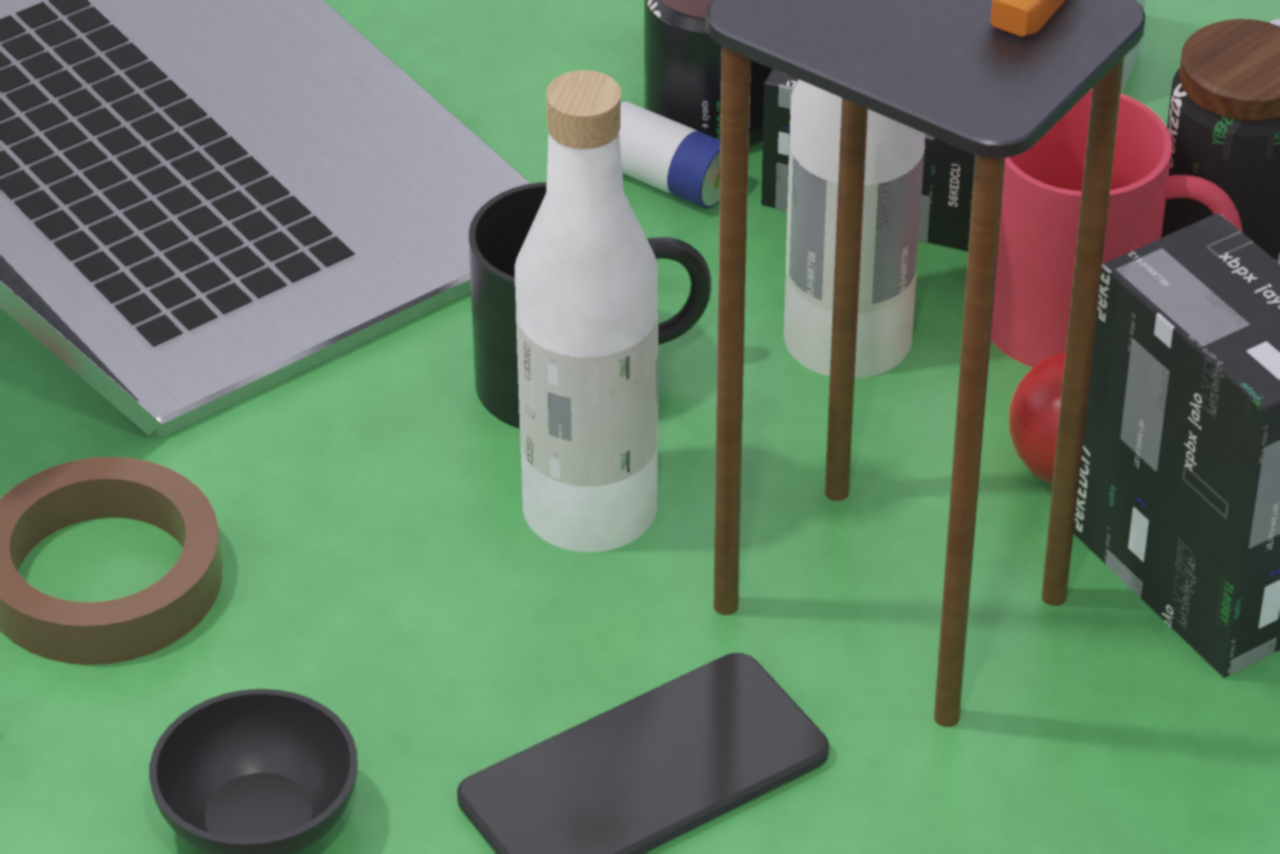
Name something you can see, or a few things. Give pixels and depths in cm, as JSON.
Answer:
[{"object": "phone", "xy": [648, 766], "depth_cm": 154.2}]

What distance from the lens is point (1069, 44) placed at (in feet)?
4.571

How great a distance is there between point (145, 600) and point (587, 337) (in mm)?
221

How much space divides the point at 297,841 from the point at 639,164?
459 millimetres

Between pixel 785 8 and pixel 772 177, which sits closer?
pixel 785 8

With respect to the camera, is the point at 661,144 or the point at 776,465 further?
the point at 661,144

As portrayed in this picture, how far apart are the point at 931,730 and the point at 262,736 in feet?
0.915

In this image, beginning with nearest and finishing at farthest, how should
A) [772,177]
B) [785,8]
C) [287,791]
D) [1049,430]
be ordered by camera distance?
1. [785,8]
2. [287,791]
3. [1049,430]
4. [772,177]

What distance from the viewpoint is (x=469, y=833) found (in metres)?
1.527

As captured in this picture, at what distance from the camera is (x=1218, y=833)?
152.6cm

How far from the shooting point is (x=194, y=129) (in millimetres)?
1845

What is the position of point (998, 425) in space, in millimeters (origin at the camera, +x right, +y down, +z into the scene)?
(163, -1, 1705)

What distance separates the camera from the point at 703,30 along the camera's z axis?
5.887ft

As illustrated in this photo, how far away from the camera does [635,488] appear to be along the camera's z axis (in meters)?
1.631

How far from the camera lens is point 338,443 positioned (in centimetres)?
169.8

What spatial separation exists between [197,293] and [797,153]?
11.77 inches

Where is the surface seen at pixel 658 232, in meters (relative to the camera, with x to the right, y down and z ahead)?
(0.009, -0.094, 1.806)

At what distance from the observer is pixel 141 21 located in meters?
1.912
